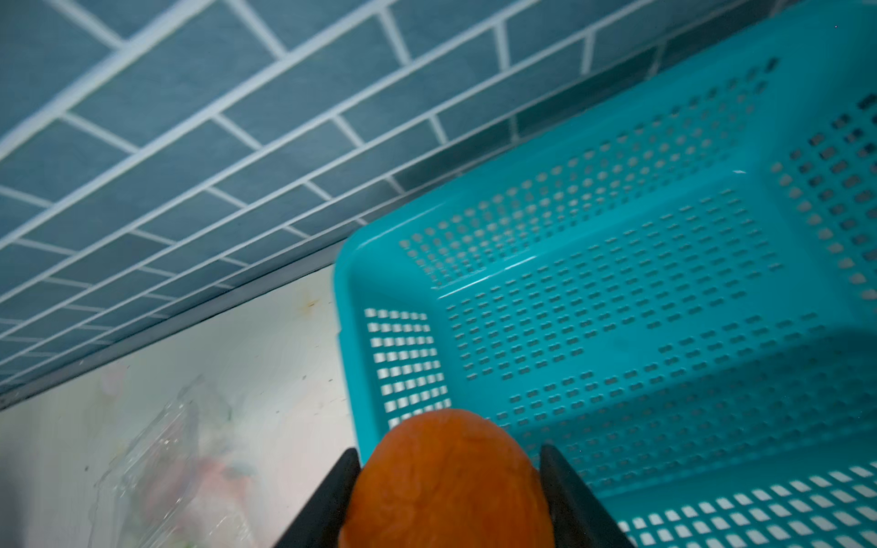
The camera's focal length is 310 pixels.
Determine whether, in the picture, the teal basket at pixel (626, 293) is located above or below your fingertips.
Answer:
In the picture, the teal basket at pixel (626, 293) is above the fingertips.
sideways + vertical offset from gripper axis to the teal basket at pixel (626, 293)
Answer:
The gripper should go 6.0 inches to the right and 1.4 inches down.
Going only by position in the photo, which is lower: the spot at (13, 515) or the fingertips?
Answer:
The spot at (13, 515) is lower in the photo.
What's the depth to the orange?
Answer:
Close to 2.7 inches.
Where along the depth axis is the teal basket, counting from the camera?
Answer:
It's roughly 10.2 inches from the lens.
